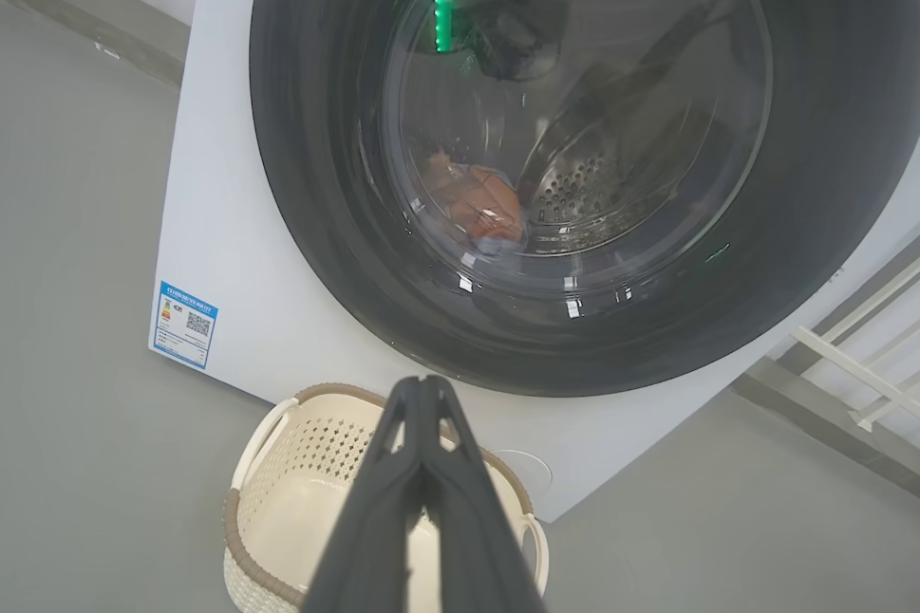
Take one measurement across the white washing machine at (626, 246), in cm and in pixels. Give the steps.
Real size ≈ 69.2 cm
Edge pixels: (159, 246), (899, 246)
Apparent size = 899 - 159 = 740 px
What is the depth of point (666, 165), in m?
0.410
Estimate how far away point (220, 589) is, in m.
0.437
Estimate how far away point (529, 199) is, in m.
0.498
